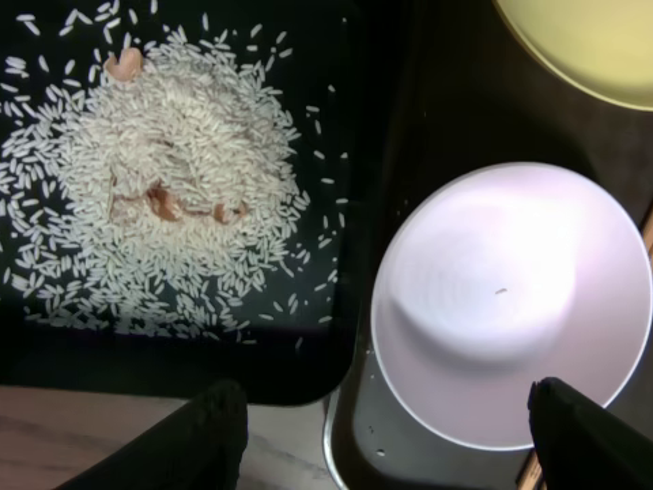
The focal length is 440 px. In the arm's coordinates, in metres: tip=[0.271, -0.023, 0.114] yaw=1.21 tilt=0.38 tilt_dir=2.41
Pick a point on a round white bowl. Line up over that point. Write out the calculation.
Round white bowl: at (513, 290)
Spot straight below the gripper: (348, 294)
Offset right in the picture ≈ 0.084 m
Offset up in the picture ≈ -0.001 m
Picture right, in the arm's axes = (cos(yaw), sin(yaw)) = (cos(1.21), sin(1.21)) = (0.353, 0.936)
Picture up, in the arm's axes = (-sin(yaw), cos(yaw)) = (-0.936, 0.353)
Move = offset right * picture right + offset up * picture up = 0.084 * (0.353, 0.936) + (-0.001) * (-0.936, 0.353) = (0.031, 0.078) m
New position = tip + move = (0.271, -0.023) + (0.031, 0.078) = (0.302, 0.055) m
Distance to move = sqrt(0.031^2 + 0.078^2) = 0.084 m
Lined up already (within 0.02 m)? 0.084 >= 0.02, so no
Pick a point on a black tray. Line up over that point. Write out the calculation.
Black tray: at (6, 351)
Spot straight below the gripper: (348, 294)
Offset right in the picture ≈ -0.144 m
Offset up in the picture ≈ -0.022 m
Picture right, in the arm's axes = (cos(yaw), sin(yaw)) = (cos(1.21), sin(1.21)) = (0.353, 0.936)
Picture up, in the arm's axes = (-sin(yaw), cos(yaw)) = (-0.936, 0.353)
Move = offset right * picture right + offset up * picture up = -0.144 * (0.353, 0.936) + (-0.022) * (-0.936, 0.353) = (-0.030, -0.143) m
New position = tip + move = (0.271, -0.023) + (-0.030, -0.143) = (0.241, -0.166) m
Distance to move = sqrt((-0.030)^2 + (-0.143)^2) = 0.146 m
Lined up already (within 0.02 m)? 0.146 >= 0.02, so no
